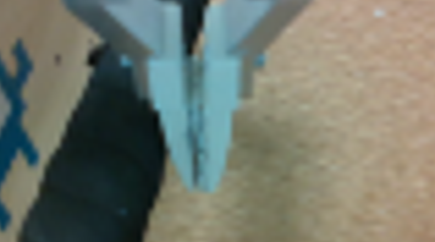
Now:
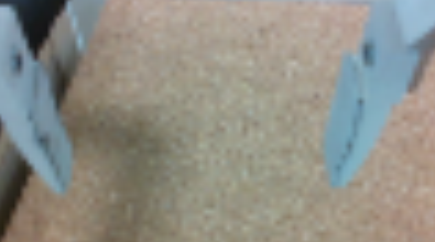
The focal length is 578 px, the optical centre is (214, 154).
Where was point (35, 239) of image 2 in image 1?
out of view
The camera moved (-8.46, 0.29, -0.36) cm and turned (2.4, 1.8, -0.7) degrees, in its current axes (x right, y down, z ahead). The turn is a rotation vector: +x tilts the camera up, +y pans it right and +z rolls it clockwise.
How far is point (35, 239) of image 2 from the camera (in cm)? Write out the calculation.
In image 1: out of view, so can't triangulate
Depth by eye: about 34.7 cm
